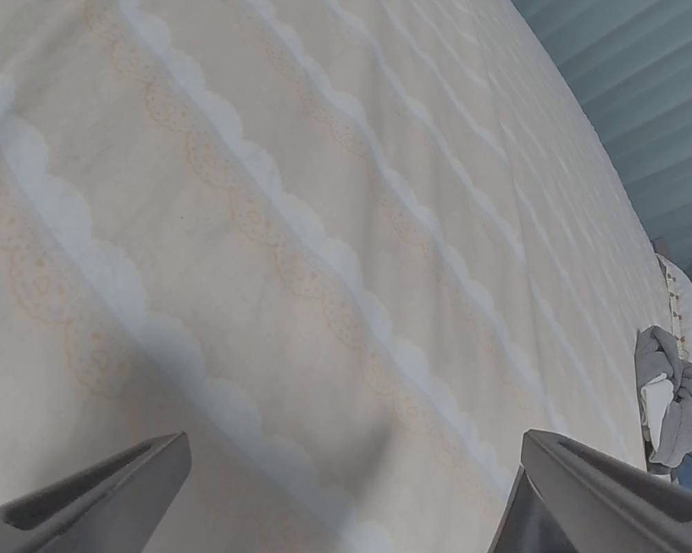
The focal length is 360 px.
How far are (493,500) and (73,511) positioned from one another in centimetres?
20.6

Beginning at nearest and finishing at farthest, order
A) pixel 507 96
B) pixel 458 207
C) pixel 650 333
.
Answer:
pixel 458 207
pixel 507 96
pixel 650 333

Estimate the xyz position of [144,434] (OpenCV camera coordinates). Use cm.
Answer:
(-6.0, 4.7, 9.4)

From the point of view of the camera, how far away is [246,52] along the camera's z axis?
6.36 inches

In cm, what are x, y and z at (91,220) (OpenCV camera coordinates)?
(-8.2, -1.8, 10.1)

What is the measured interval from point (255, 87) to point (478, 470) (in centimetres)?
23.1

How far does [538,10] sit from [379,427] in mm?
1543

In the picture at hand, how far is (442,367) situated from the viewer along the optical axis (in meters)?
0.18

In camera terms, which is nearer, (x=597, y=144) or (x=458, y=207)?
(x=458, y=207)

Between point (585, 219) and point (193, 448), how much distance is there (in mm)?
562

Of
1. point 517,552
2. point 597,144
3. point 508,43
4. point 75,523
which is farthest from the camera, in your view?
point 597,144

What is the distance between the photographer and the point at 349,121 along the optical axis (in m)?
0.19

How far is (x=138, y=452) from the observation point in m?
0.07

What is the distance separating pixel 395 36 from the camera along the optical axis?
26.3cm

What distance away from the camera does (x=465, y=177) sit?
25.4 centimetres

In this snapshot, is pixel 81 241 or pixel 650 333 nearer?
pixel 81 241

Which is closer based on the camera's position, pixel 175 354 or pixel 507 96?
pixel 175 354

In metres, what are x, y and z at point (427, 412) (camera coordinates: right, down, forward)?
(0.039, 0.066, 0.166)

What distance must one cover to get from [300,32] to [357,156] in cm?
8.9

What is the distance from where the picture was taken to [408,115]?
0.23 m

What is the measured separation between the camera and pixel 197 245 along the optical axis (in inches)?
4.81

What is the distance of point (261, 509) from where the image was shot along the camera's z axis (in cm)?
10.7

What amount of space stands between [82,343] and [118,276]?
0.02 metres
